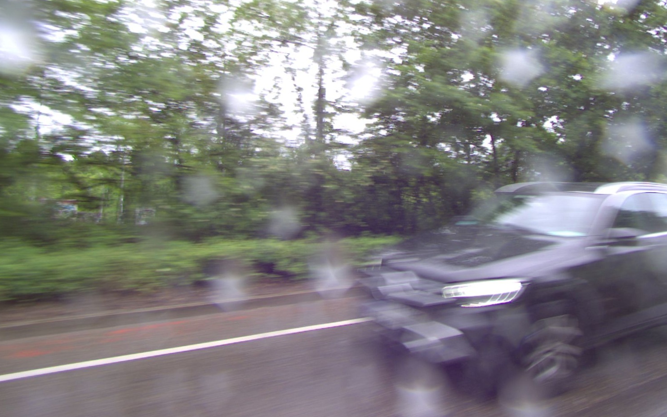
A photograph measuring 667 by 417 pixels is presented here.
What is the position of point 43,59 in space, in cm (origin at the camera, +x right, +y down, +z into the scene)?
(-477, -235, 716)

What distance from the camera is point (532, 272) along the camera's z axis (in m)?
3.70

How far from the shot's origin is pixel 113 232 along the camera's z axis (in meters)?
6.51

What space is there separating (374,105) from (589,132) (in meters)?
4.74

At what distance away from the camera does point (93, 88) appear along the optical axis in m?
6.98

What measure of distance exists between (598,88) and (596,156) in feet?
7.62

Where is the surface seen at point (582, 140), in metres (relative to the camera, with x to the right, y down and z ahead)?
(5.56, -1.47, 9.90)

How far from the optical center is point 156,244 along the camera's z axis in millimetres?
6373

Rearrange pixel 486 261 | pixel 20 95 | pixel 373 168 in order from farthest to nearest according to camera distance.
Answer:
pixel 373 168, pixel 20 95, pixel 486 261

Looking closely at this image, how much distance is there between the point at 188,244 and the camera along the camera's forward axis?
6.43m

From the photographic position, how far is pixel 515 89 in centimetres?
921

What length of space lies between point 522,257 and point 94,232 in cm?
554

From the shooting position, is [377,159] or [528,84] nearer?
[377,159]

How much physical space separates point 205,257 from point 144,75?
347 cm

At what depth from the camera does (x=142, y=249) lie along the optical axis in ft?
19.1

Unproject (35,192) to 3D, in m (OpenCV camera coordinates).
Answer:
(-5.31, -0.28, 7.84)

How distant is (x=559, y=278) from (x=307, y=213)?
5.08 meters

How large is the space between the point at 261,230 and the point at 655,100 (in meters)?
8.57

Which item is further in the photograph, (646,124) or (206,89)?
(646,124)

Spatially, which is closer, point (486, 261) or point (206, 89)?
point (486, 261)

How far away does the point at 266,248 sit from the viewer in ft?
21.6

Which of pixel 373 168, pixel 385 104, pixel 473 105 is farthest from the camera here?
pixel 385 104

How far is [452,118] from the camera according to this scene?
9.60 m
